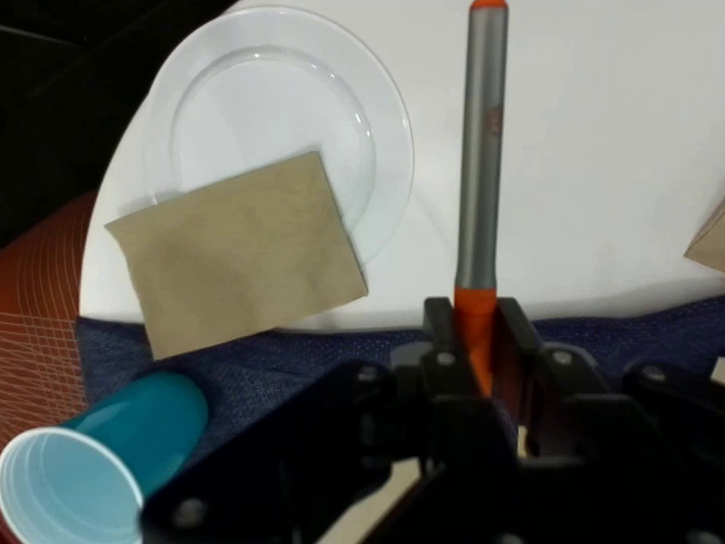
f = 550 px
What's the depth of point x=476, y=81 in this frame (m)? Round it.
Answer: 0.15
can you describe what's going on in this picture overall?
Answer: a black gripper is holding a slim grey and orange stick-like object over a white surface. a white plate with a brown napkin partly on it sits to the left, and a teal cup with a pale inside is at the bottom left. there's dark blue fabric along the edge of the white surface.
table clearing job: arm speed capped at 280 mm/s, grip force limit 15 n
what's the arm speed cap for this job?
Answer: the arm speed is capped at 280 mm/s.
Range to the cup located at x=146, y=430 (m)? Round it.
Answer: 0.35
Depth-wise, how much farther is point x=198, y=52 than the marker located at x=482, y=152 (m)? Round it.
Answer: 0.20
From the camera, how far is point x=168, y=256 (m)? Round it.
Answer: 0.39
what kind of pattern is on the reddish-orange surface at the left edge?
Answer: thin, light crisscrossing lines
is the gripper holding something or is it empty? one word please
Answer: holding
